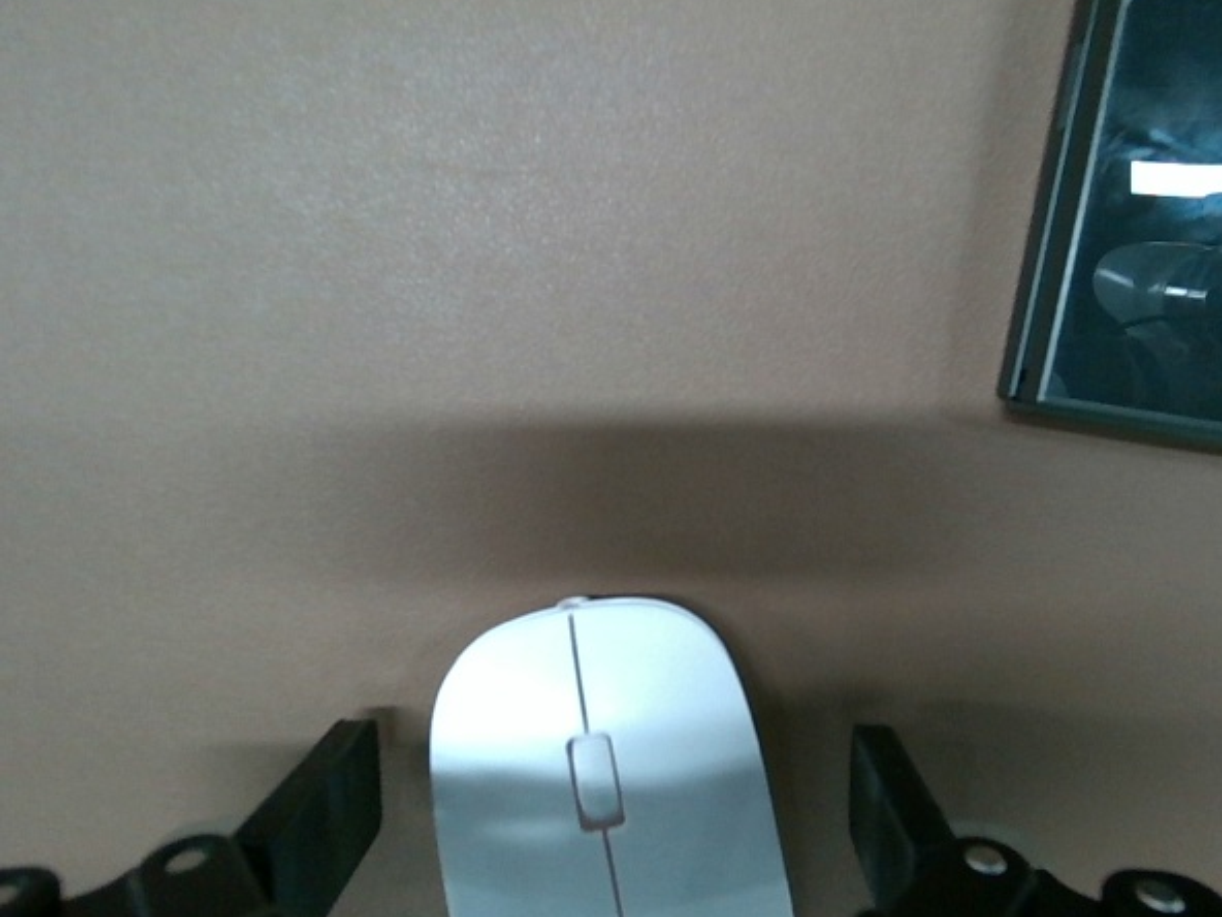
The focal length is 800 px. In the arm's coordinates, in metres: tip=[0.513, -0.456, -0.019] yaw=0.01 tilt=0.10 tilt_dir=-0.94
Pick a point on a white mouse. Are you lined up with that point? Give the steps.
White mouse: pixel (603, 798)
Where the gripper would land: (616, 743)
Gap right in the picture ≈ -0.002 m
Gap up in the picture ≈ 0.002 m
Picture right, in the arm's axes = (cos(yaw), sin(yaw)) = (cos(0.01), sin(0.01)) = (1.000, 0.010)
Picture up, in the arm's axes = (-sin(yaw), cos(yaw)) = (-0.010, 1.000)
Move = gap right × picture right + gap up × picture up = -0.002 × (1.000, 0.010) + 0.002 × (-0.010, 1.000) = (-0.002, 0.002) m
New position = tip + move = (0.513, -0.456) + (-0.002, 0.002) = (0.511, -0.454) m
Length of the move = √((-0.002)² + 0.002²) = 0.003 m
Lined up (within 0.02 m)? 0.003 < 0.02, so yes
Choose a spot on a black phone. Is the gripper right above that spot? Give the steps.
Black phone: pixel (1167, 312)
Where the gripper would land: (616, 743)
Gap right in the picture ≈ 0.098 m
Gap up in the picture ≈ 0.086 m
Picture right, in the arm's axes = (cos(yaw), sin(yaw)) = (cos(0.01), sin(0.01)) = (1.000, 0.010)
Picture up, in the arm's axes = (-sin(yaw), cos(yaw)) = (-0.010, 1.000)
Move = gap right × picture right + gap up × picture up = 0.098 × (1.000, 0.010) + 0.086 × (-0.010, 1.000) = (0.097, 0.087) m
New position = tip + move = (0.513, -0.456) + (0.097, 0.087) = (0.610, -0.369) m
Length of the move = √(0.097² + 0.087²) = 0.130 m
Lined up (within 0.02 m)? 0.130 ≥ 0.02, so no
